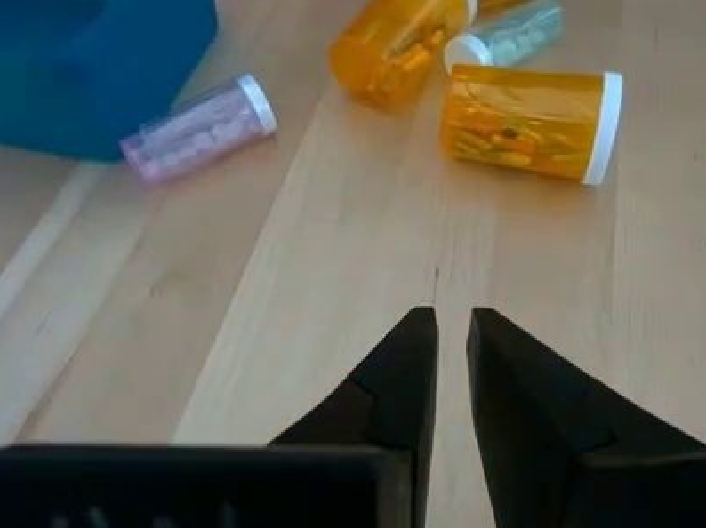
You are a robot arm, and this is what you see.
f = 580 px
Q: Along the hand's own axes, what displacement gets it to the purple vial near (201, 127) (centimetres)?
A: 9.5 left, then 1.7 up, then 14.8 forward
